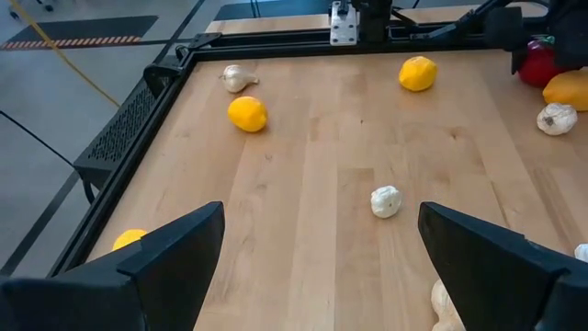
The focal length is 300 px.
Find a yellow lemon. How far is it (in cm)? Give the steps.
Position in the image: (248, 113)
Endpoints: (228, 114), (266, 114)
Span in the image = 266 - 228 = 38 px
Physical span ≈ 5.9 cm
Depth = focal length * physical span / span in the image = 300 * 5.9 / 38 = 46.6 cm
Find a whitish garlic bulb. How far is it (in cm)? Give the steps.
Position in the image: (387, 197)
Endpoints: (371, 201), (401, 201)
Span in the image = 401 - 371 = 30 px
Physical span ≈ 3.5 cm
Depth = focal length * physical span / span in the image = 300 * 3.5 / 30 = 35.0 cm
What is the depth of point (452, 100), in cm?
46.1
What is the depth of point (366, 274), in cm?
31.0
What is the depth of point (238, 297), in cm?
30.9
